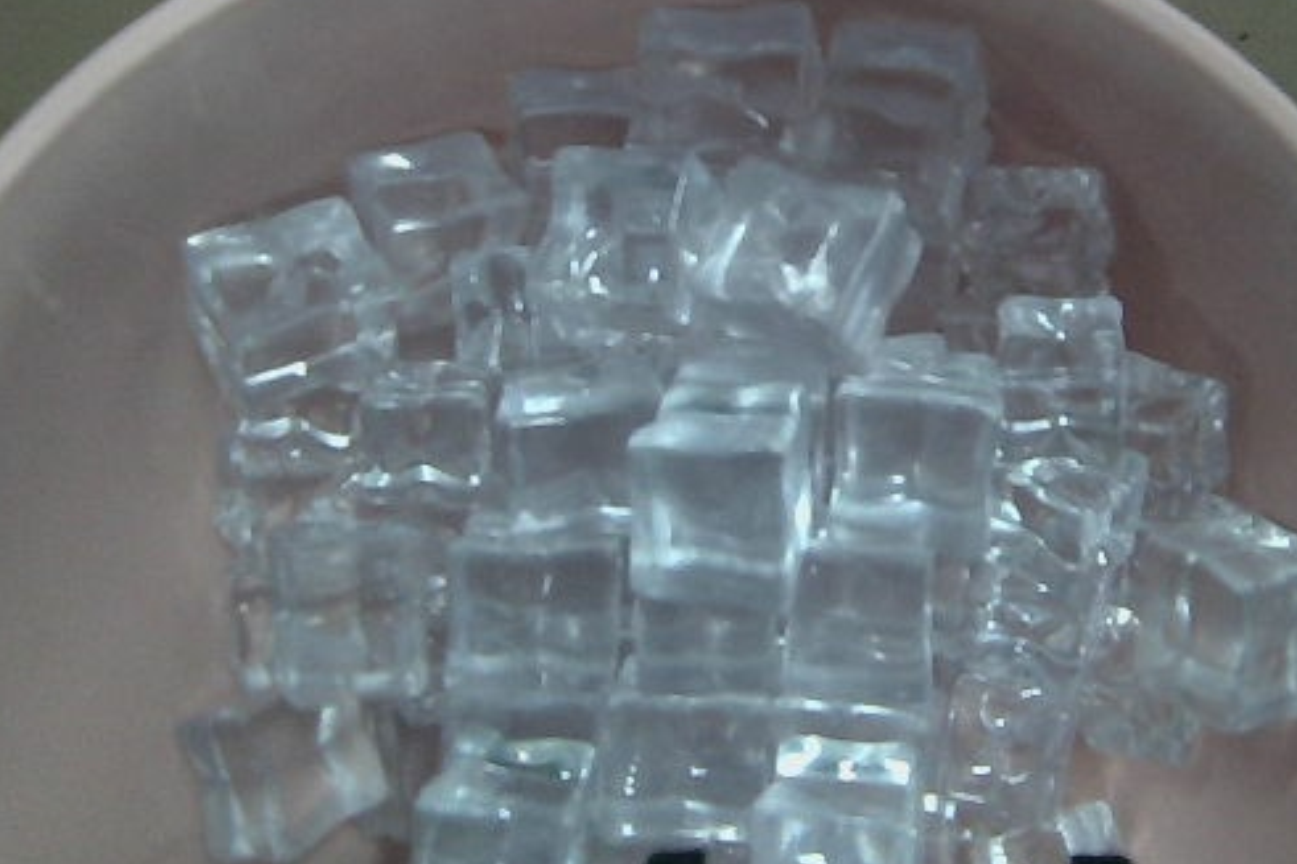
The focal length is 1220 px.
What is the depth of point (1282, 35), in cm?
22.6
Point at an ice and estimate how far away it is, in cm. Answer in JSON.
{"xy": [283, 775], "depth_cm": 19.3}
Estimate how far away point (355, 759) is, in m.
0.195
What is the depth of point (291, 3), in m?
0.134
